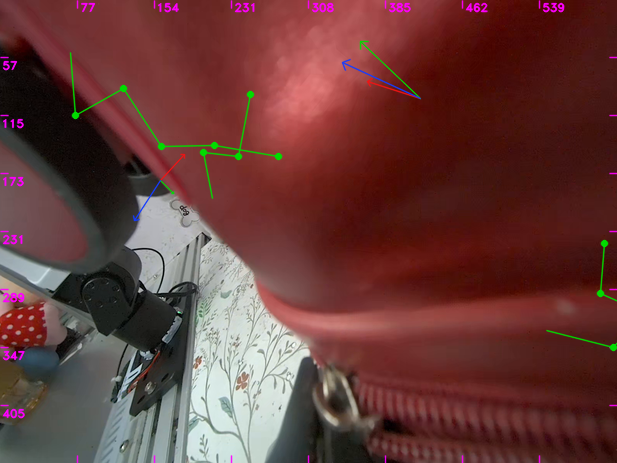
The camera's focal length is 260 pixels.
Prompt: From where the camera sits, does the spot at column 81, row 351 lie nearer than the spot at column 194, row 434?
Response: No

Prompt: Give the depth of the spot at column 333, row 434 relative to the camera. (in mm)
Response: 63 mm

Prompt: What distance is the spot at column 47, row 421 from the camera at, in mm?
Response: 456 mm

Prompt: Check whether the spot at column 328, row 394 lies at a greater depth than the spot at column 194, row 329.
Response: No

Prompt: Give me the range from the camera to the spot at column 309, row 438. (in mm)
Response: 63 mm

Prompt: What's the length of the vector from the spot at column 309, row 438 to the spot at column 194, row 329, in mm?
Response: 358 mm

